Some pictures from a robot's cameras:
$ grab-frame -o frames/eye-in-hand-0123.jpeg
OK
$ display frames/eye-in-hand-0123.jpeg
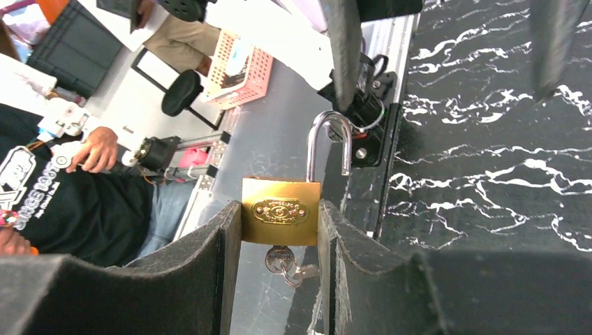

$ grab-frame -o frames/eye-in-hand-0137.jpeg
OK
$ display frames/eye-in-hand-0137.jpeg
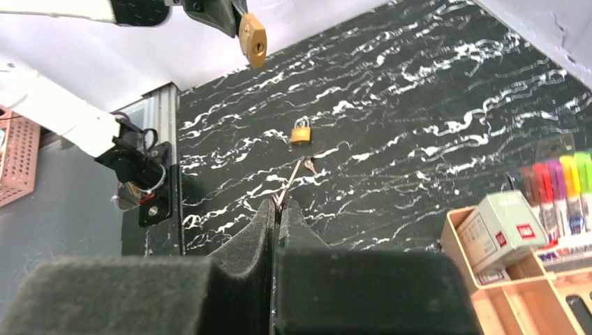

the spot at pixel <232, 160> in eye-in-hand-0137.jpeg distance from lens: 60.1 centimeters
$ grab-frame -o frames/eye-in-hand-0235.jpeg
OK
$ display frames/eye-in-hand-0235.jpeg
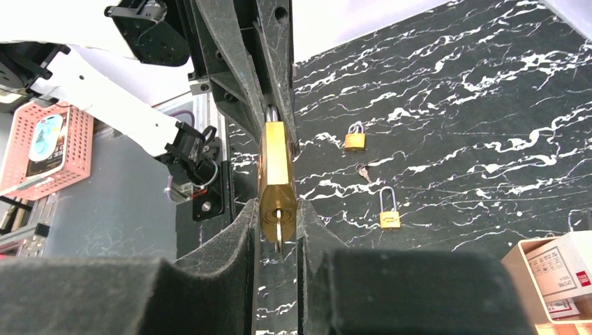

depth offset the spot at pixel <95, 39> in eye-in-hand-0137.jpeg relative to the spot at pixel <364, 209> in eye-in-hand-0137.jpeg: 20.5 centimeters
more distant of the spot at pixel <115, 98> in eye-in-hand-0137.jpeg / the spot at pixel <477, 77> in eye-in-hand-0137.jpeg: The spot at pixel <115, 98> in eye-in-hand-0137.jpeg
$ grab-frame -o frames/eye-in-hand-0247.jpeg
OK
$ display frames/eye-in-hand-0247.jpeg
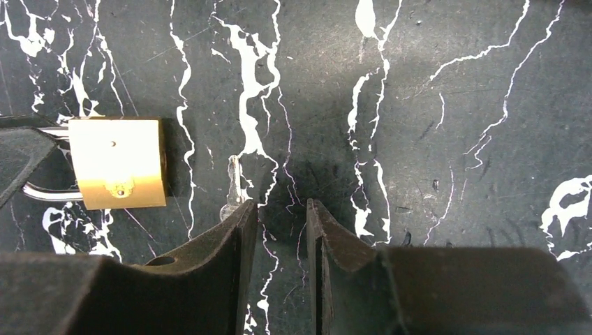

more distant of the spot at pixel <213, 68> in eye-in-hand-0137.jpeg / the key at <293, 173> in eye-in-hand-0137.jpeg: The spot at pixel <213, 68> in eye-in-hand-0137.jpeg
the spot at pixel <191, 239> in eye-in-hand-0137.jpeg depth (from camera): 53.3 centimeters
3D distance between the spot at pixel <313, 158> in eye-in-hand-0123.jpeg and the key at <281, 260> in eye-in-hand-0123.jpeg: 5.5 centimeters
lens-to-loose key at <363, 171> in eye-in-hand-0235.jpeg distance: 54.3 centimeters
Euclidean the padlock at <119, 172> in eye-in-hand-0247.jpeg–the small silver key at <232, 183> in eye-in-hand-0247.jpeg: 5.6 centimeters
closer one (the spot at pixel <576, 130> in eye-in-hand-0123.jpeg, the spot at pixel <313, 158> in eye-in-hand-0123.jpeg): The spot at pixel <313, 158> in eye-in-hand-0123.jpeg
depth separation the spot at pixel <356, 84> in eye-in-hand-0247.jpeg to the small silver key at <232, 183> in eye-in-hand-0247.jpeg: 2.4 centimeters
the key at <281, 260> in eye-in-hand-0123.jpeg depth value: 15.4 centimeters
